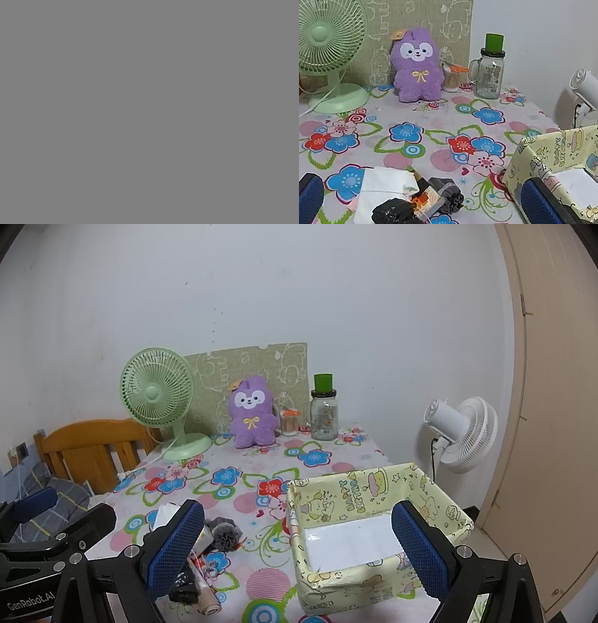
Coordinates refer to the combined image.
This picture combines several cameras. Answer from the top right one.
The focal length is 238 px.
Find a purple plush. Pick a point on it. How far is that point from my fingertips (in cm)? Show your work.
Where the fingertips would meet: at (420, 169), depth ≈ 13.1 cm
Purple plush: at (418, 70), depth ≈ 62.6 cm
Forward = object depth - fingertip depth = 62.6 - 13.1 = 49.5 cm
Right of the fingertips ≈ -0.9 cm
Down from the fingertips ≈ -13.4 cm
Straight-line distance = √(forward² + right² + down²) = √(49.5² + (-0.9)² + (-13.4)²) = 51.3 cm
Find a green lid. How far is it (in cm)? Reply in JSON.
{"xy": [494, 43], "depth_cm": 61.4}
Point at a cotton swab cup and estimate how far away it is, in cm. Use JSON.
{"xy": [452, 79], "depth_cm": 69.8}
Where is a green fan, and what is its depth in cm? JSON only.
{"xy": [322, 46], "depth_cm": 46.1}
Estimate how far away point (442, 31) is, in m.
0.72
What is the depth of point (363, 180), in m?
0.30
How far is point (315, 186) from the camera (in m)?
0.10
